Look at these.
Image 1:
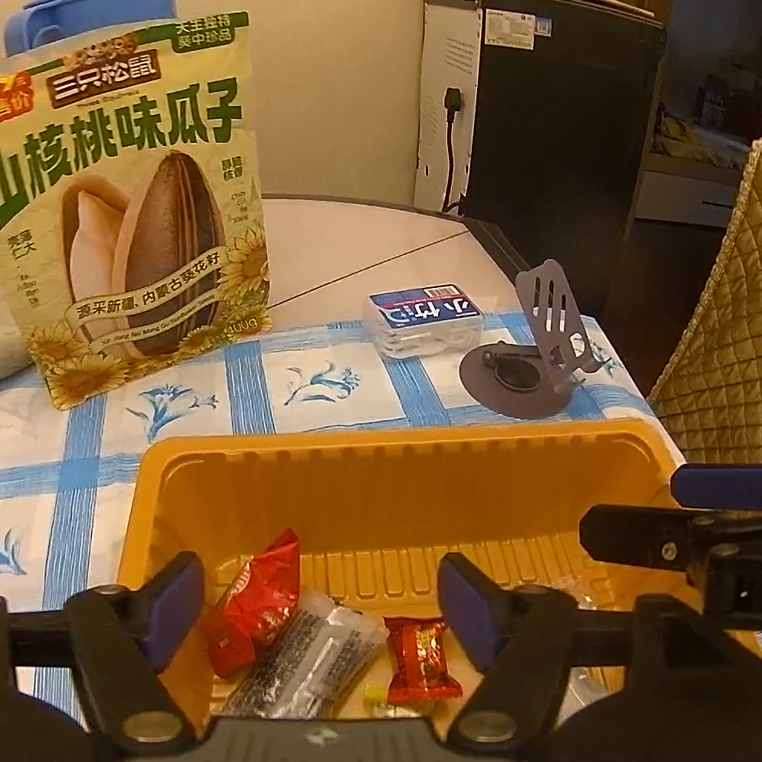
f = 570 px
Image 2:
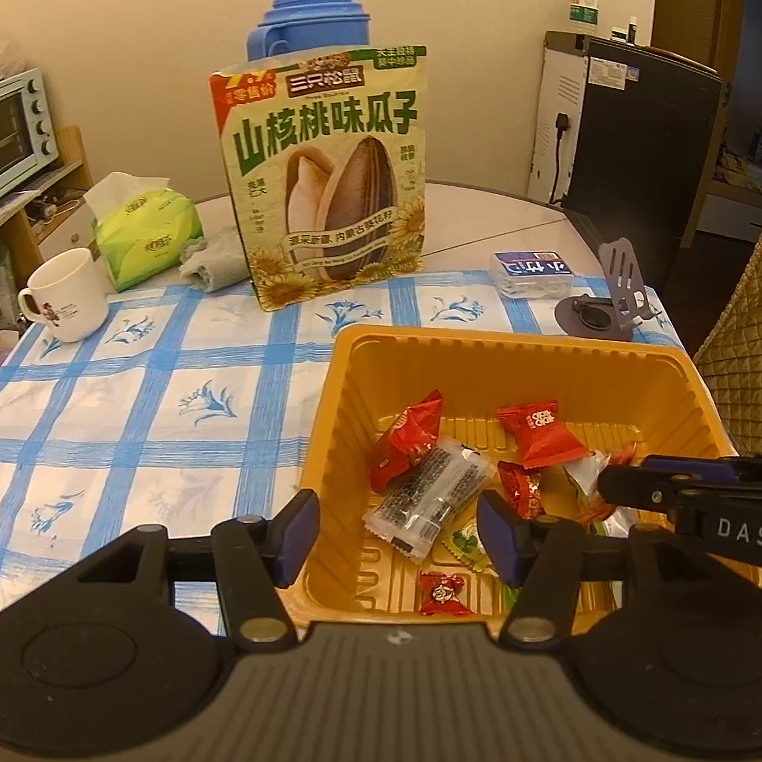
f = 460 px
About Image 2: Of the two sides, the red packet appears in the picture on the right.
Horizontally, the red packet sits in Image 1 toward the left.
